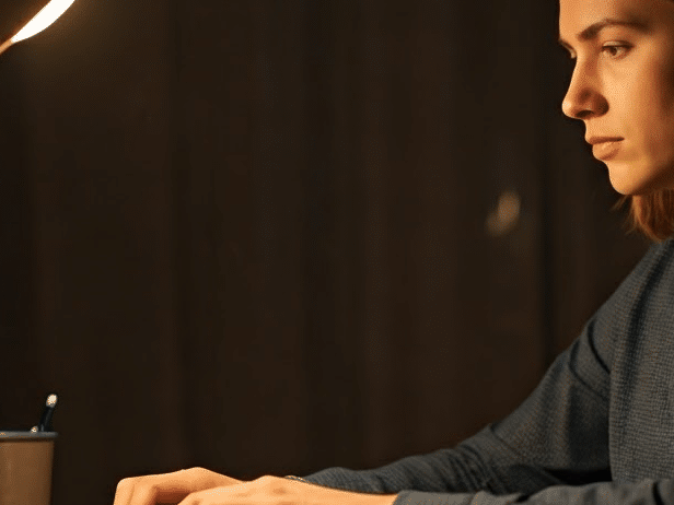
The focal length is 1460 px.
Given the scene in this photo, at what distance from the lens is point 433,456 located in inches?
63.1

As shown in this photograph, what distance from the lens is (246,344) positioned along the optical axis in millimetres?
3256

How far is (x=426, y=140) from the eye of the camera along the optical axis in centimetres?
327

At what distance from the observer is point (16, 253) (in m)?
3.25

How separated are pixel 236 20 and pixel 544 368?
1049 mm

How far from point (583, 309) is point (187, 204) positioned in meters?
0.93

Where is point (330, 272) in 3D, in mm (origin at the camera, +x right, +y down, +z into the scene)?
(-13, 46, 3276)

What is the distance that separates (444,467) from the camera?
5.23ft

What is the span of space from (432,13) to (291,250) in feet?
2.05

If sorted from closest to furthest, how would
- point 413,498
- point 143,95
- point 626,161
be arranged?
point 413,498 < point 626,161 < point 143,95

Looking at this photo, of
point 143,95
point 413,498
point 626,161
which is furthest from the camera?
point 143,95

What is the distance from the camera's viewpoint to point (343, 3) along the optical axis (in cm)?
328

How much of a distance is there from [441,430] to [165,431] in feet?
2.02

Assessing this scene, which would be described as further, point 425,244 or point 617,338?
point 425,244

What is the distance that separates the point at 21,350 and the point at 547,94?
1.31 metres

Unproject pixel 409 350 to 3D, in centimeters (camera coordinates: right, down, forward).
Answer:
(16, 22, 328)

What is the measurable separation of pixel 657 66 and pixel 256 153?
1936 mm

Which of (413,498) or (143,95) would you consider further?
(143,95)

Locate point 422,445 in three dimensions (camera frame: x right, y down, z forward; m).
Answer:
(0.19, 0.44, 3.28)

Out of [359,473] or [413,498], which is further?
[359,473]

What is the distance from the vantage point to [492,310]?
10.8ft

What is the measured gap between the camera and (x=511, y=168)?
3312 millimetres

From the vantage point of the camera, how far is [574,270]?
130 inches
